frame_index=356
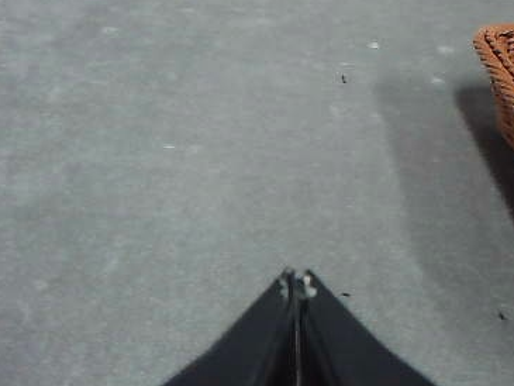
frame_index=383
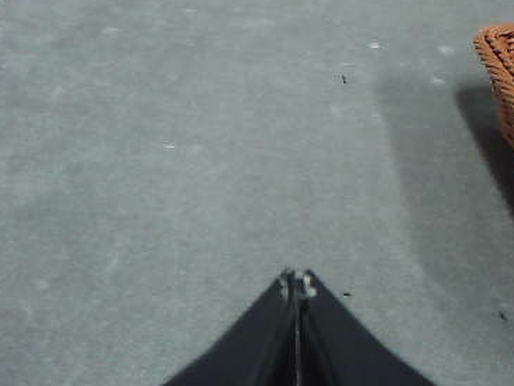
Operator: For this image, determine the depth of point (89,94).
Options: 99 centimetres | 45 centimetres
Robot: 45 centimetres
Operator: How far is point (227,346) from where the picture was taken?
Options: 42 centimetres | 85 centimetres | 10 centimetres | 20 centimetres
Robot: 10 centimetres
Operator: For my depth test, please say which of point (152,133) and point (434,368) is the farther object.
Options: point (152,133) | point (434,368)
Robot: point (152,133)
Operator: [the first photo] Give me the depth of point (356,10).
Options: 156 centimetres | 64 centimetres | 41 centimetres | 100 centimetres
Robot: 64 centimetres
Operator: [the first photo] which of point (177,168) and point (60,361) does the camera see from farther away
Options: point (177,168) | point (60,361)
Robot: point (177,168)
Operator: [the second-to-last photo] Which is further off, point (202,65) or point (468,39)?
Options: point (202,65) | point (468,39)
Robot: point (468,39)
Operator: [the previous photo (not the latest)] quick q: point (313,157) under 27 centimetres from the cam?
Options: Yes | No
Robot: No
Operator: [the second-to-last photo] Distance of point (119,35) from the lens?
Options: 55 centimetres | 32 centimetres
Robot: 55 centimetres
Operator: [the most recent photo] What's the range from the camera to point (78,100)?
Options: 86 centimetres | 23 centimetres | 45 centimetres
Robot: 45 centimetres
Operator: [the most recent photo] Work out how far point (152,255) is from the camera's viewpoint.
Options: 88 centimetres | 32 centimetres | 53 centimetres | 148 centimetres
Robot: 32 centimetres
